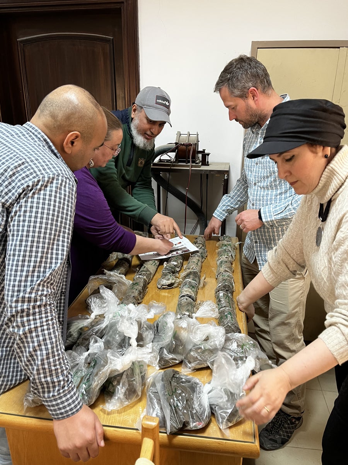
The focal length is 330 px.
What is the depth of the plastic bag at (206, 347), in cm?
110.7
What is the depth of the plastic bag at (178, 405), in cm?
91.6
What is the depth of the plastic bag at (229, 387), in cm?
95.3
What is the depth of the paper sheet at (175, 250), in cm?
195.4
